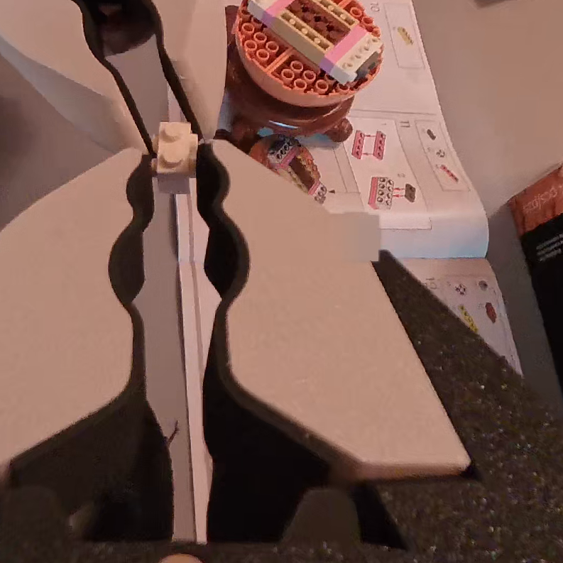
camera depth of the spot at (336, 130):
33.0 centimetres
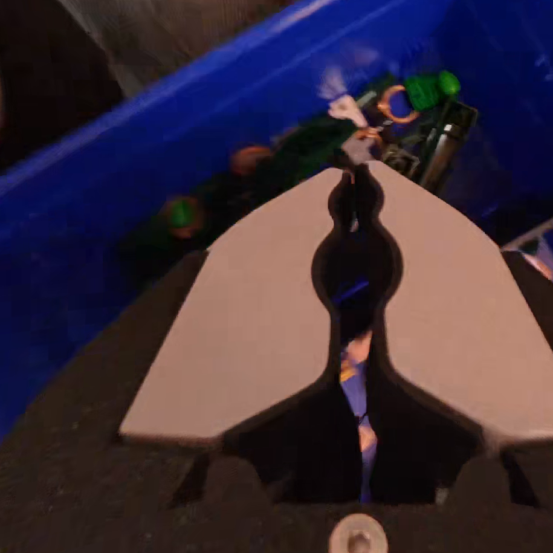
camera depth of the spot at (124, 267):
25.1 centimetres
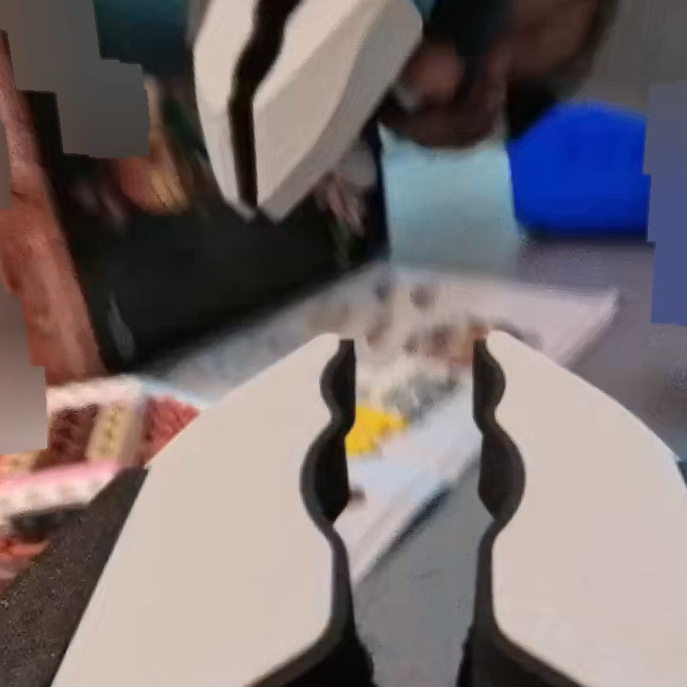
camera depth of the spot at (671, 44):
26.3 centimetres
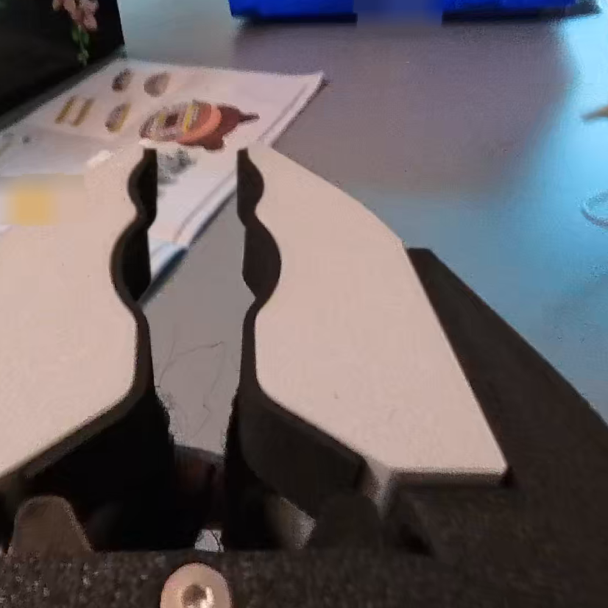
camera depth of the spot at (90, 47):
41.9 centimetres
